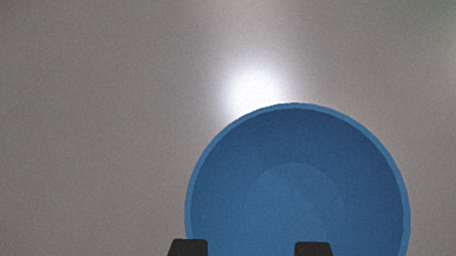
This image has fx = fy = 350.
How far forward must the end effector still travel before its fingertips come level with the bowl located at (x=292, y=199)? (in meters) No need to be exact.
Approximately 0.09 meters.
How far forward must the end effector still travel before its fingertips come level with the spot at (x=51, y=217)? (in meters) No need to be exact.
Approximately 0.10 meters.
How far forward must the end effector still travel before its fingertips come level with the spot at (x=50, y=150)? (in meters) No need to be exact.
Approximately 0.13 meters.
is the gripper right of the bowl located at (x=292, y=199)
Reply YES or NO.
NO
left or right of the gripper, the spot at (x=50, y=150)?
I'm going with left.
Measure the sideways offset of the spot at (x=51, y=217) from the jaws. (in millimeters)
Maybe 117 millimeters to the left.
